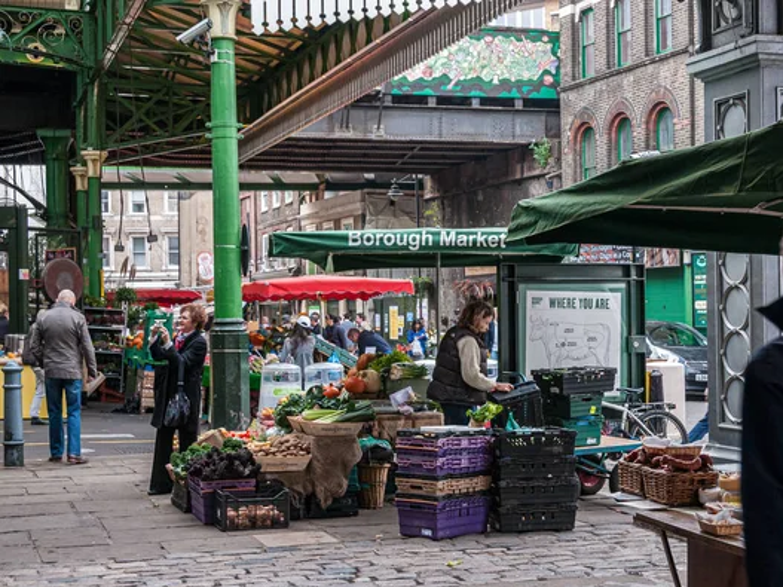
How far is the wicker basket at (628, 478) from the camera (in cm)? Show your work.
Edges: (629, 462), (631, 494)
Physical span ≈ 22.5 cm
Span in pixels = √((631 - 629)² + (494 - 462)²) = 32 px
Focal length ≈ 1320 px
Depth = focal length × physical span / span in pixels = 1320 × 22.5 / 32 = 928.1 cm
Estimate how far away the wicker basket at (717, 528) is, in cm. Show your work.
Edges: (699, 525), (742, 528)
Physical span ≈ 19.4 cm
Span in pixels = √((742 - 699)² + (528 - 525)²) = 43 px
Depth = focal length × physical span / span in pixels = 1320 × 19.4 / 43 = 595.5 cm
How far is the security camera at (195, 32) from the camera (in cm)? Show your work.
Edges: (178, 42), (211, 21)
Physical span ≈ 40.6 cm
Span in pixels = √((211 - 178)² + (42 - 21)²) = 39 px
Depth = focal length × physical span / span in pixels = 1320 × 40.6 / 39 = 1374.2 cm
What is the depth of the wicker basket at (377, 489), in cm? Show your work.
Edges: (375, 464), (375, 509)
Physical span ≈ 38.2 cm
Span in pixels = 509 - 464 = 45 px
Depth = focal length × physical span / span in pixels = 1320 × 38.2 / 45 = 1120.5 cm
